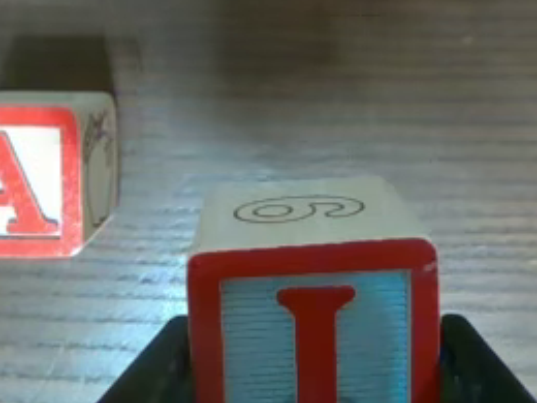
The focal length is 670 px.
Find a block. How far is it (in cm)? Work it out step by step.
Location: (310, 282)
Endpoints: (190, 334), (437, 320)
Apparent span = sqrt((437 - 190)^2 + (334 - 320)^2) = 247 px
True span: about 2.9 cm
Distance = focal length * true span / apparent span = 670 * 2.9 / 247 = 7.9 cm
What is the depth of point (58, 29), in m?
0.154
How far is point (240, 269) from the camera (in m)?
0.077
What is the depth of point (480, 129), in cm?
16.1
